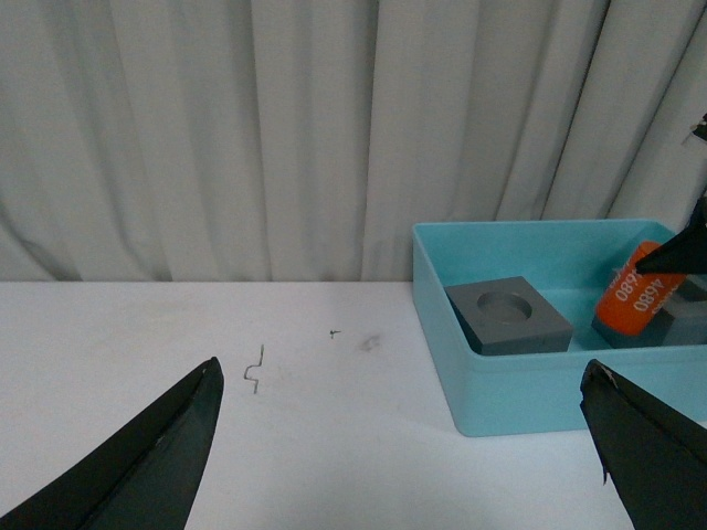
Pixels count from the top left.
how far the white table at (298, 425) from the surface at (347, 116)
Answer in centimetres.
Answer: 31.6
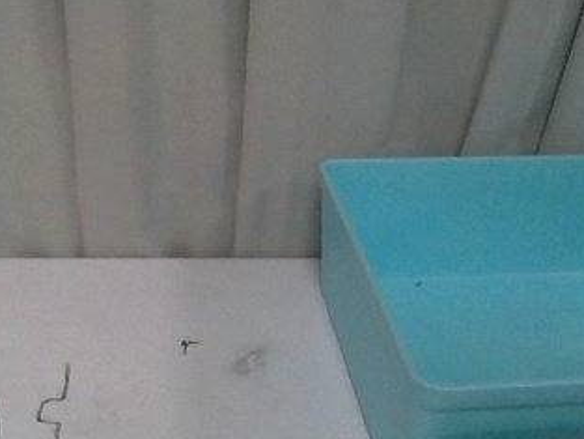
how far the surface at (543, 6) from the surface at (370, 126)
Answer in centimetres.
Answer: 13.6
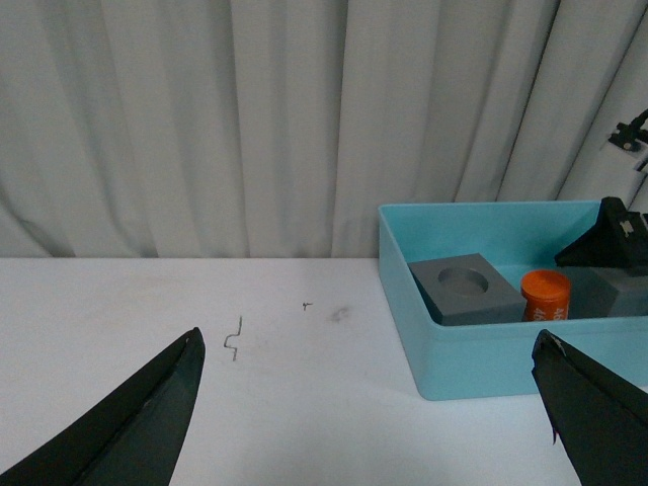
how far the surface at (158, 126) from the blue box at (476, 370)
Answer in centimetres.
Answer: 42.8
